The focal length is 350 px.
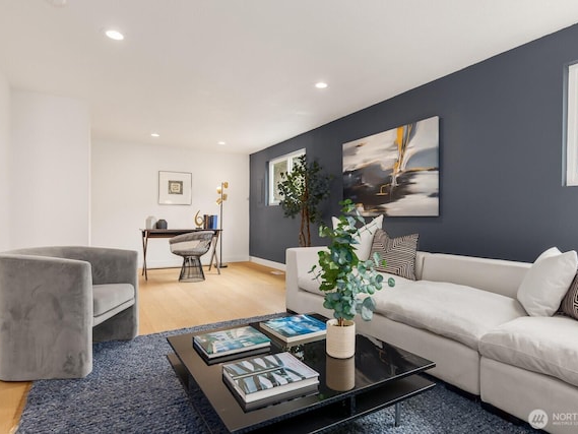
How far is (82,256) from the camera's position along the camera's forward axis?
8.74 ft

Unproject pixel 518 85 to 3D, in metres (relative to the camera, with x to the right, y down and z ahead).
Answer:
(1.80, -1.03, 2.67)

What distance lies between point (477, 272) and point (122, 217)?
5766mm

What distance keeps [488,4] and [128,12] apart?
89.9 inches

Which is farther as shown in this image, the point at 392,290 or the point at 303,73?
the point at 303,73

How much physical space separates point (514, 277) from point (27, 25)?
3.73 m

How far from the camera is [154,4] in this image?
2.18 m

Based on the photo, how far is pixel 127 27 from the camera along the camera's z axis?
2.46 metres

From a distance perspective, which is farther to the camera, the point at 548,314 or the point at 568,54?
the point at 568,54

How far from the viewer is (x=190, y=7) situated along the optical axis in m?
2.21

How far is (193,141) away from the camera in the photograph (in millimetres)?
6139

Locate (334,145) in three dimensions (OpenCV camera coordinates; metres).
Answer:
(0.63, -0.98, 4.76)

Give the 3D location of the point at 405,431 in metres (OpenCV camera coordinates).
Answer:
(0.52, 0.96, 1.54)

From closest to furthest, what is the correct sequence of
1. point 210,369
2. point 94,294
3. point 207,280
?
1. point 210,369
2. point 94,294
3. point 207,280

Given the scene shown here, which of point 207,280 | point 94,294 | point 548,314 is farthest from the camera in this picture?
point 207,280

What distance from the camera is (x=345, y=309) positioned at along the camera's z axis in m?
1.46

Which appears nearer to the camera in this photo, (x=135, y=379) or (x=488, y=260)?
(x=135, y=379)

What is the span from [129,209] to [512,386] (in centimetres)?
620

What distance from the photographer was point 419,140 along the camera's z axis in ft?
11.4

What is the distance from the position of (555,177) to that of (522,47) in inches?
41.4

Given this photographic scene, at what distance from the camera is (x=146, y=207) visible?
21.1 feet

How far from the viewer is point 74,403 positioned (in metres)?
1.78

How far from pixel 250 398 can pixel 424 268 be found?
215cm
